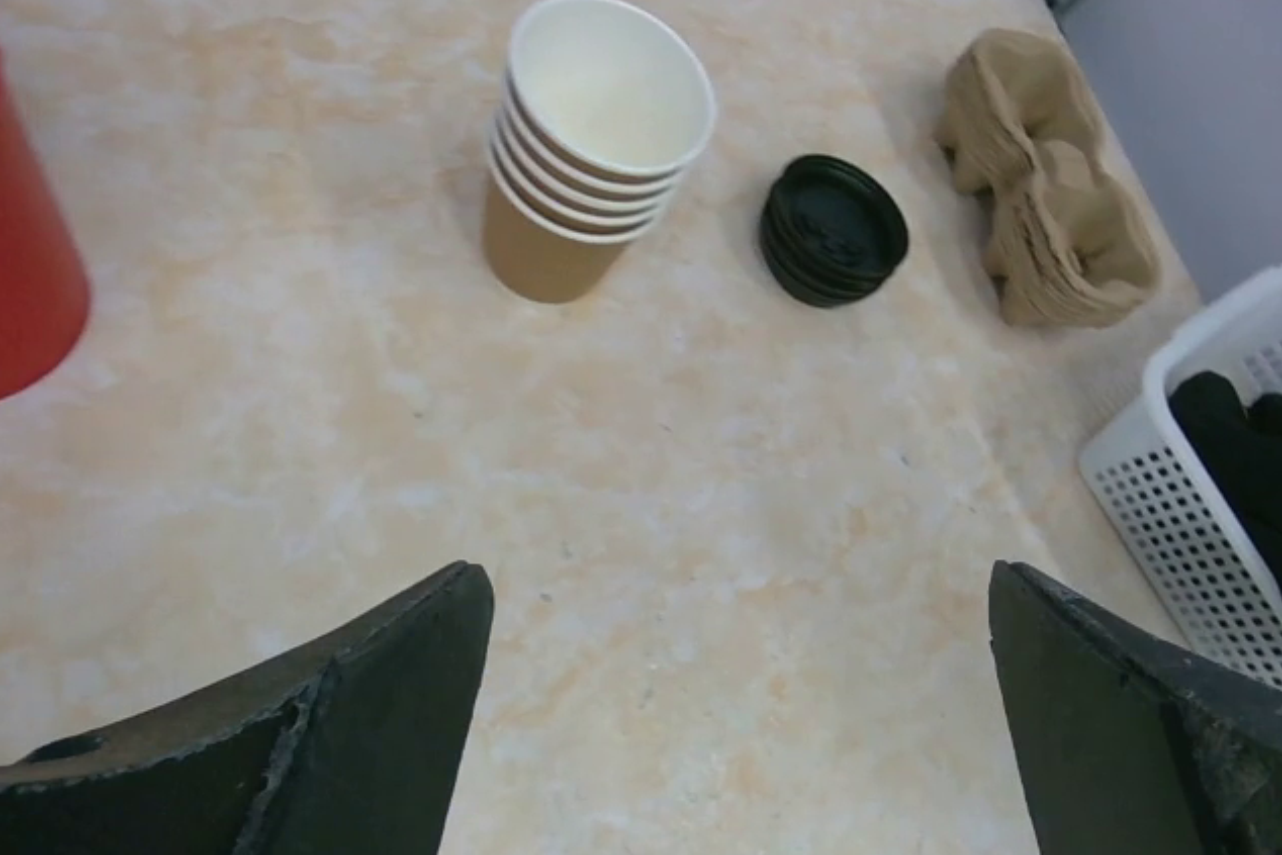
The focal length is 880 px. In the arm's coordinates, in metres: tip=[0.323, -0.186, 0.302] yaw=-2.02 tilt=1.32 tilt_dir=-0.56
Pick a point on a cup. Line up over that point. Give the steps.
Cup: pixel (611, 96)
Going straight down, the gripper lands at: (479, 760)
Gap right in the image ~ 0.001 m
Gap up in the image ~ 0.260 m
Image right, in the arm's axes = (cos(yaw), sin(yaw)) = (cos(-2.02), sin(-2.02)) = (-0.434, -0.901)
Image up, in the arm's axes = (-sin(yaw), cos(yaw)) = (0.901, -0.434)
Move = gap right * image right + gap up * image up = 0.001 * (-0.434, -0.901) + 0.260 * (0.901, -0.434) = (0.234, -0.114) m
Target = tip + move = (0.323, -0.186) + (0.234, -0.114) = (0.557, -0.300) m
Length of the move = sqrt(0.234**2 + (-0.114)**2) = 0.260 m
Already lined up (within 0.02 m)? 0.260 >= 0.02, so no
